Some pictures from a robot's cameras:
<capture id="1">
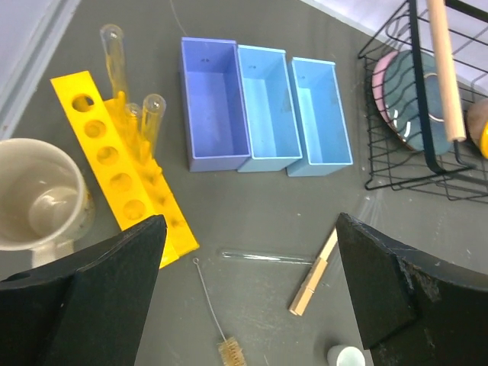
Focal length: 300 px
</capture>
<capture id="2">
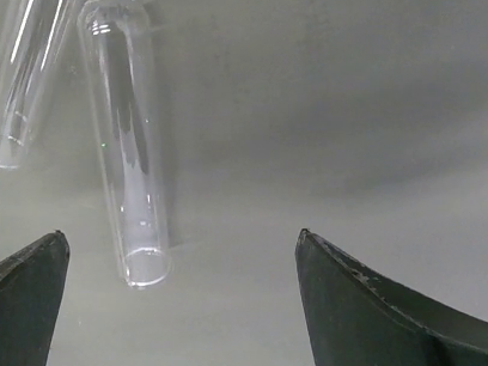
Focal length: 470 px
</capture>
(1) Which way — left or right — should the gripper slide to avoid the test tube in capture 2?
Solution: right
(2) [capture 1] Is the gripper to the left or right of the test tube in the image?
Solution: right
